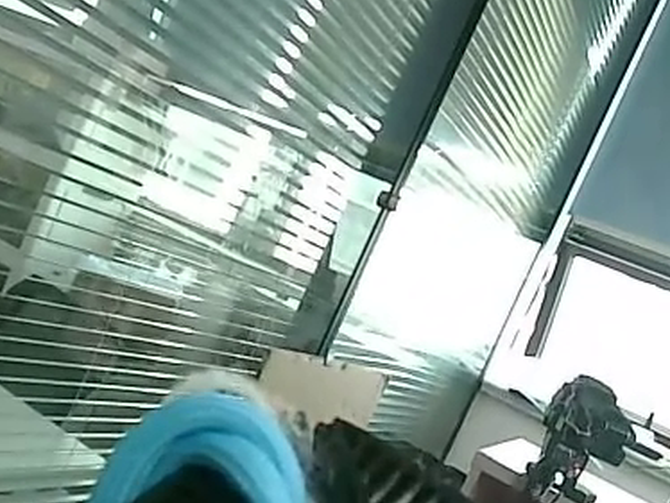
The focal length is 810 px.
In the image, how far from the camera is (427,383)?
1.71 meters

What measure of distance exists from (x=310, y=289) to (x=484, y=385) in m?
0.85

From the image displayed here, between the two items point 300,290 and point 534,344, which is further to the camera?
point 534,344

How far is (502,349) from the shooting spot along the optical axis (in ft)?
6.42

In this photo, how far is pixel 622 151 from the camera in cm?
189.7

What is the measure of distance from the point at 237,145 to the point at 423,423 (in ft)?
3.16

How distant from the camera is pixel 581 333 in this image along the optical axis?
205.5cm

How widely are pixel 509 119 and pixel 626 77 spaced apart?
1.726 ft

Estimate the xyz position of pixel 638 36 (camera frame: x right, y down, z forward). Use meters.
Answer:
(0.699, -0.493, 1.889)

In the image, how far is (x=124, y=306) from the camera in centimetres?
96.9

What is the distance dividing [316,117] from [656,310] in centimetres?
124.7

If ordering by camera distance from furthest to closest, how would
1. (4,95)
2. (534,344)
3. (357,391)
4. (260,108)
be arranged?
(534,344), (357,391), (260,108), (4,95)

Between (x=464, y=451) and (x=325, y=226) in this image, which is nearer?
(x=325, y=226)

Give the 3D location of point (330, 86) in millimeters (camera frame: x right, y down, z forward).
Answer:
(-6, -221, 1106)

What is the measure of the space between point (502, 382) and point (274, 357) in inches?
35.32

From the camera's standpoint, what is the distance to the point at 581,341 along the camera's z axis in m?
2.05

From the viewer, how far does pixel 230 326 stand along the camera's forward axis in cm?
113.1

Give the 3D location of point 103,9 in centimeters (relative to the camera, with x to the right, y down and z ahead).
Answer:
(-22.3, -23.2, 80.9)

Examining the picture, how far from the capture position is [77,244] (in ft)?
2.90

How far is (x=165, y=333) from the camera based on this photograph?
3.408ft

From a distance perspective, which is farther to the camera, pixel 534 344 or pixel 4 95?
pixel 534 344

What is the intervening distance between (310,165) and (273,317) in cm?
23.5

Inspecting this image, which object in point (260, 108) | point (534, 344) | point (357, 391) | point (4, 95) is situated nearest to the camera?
point (4, 95)
